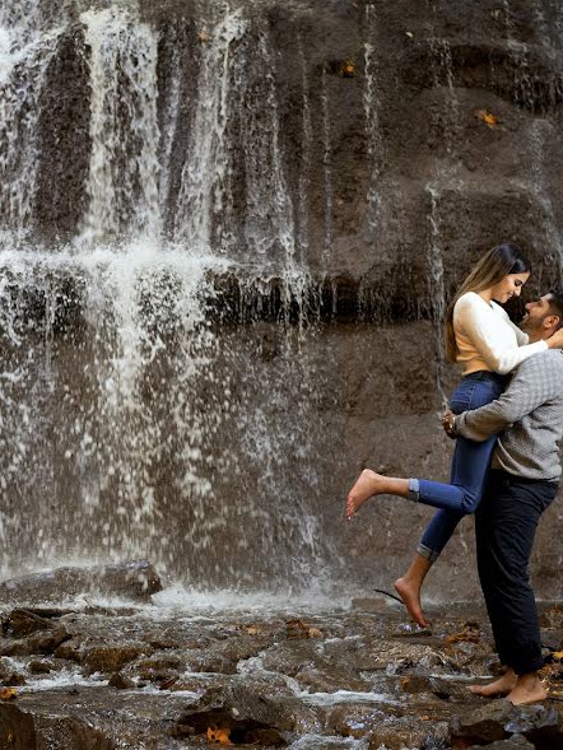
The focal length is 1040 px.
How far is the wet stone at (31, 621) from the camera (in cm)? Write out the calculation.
Edge pixels: (7, 632), (49, 618)
True size ≈ 28.2 cm
Size in pixels = √((49 − 7)² + (632 − 618)²) = 44 px
Depth = focal length × true size / size in pixels = 1040 × 28.2 / 44 = 666.5 cm
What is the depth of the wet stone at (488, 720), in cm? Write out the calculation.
Edge pixels: (449, 734), (519, 714)
True size ≈ 28.2 cm
Size in pixels = √((519 − 449)² + (734 − 714)²) = 73 px
Depth = focal length × true size / size in pixels = 1040 × 28.2 / 73 = 401.8 cm
